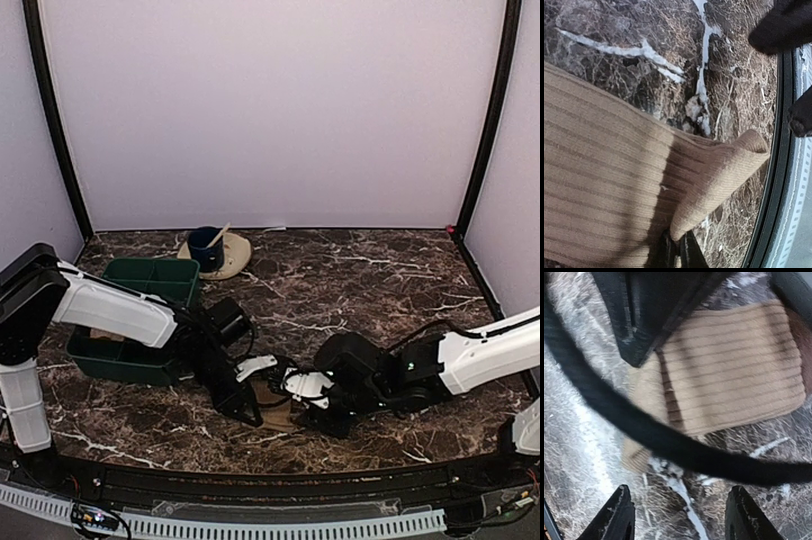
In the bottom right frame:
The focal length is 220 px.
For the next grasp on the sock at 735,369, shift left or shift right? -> right
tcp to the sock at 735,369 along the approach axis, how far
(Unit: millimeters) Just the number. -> 83
